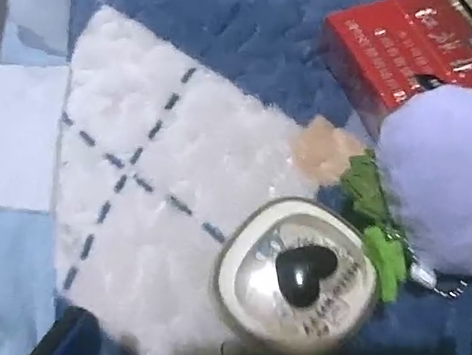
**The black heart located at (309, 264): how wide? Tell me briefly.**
0.6 in wide.

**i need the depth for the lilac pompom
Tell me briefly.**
Maybe 4.9 in.

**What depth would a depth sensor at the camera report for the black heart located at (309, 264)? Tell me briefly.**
Looks like 4.6 in.

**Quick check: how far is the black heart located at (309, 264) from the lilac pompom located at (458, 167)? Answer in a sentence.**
It's about 2.0 in.

